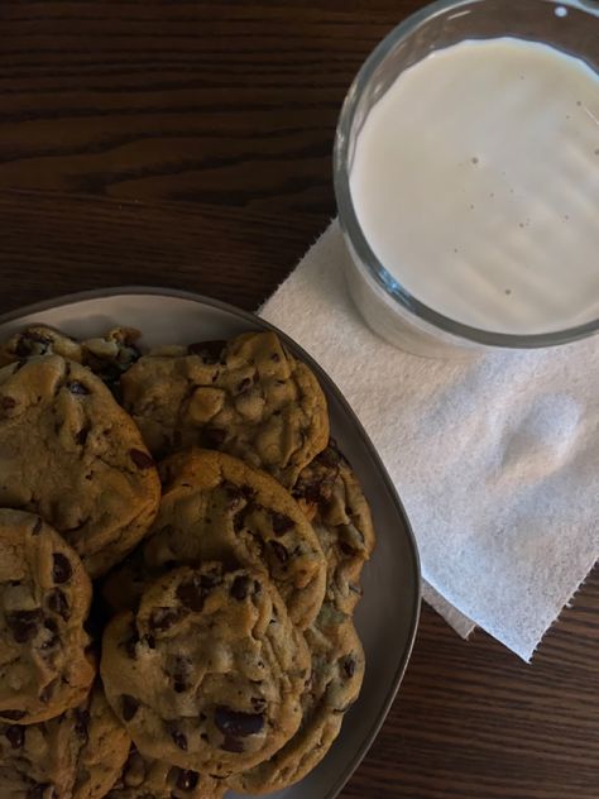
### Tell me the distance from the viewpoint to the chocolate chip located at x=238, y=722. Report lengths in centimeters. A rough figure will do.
The z-distance from the camera to the chocolate chip located at x=238, y=722 is 45 cm.

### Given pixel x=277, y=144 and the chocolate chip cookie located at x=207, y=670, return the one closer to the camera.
Looking at pixel x=277, y=144 and the chocolate chip cookie located at x=207, y=670, the camera sits closer to the chocolate chip cookie located at x=207, y=670.

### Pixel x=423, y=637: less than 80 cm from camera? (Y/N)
Y.

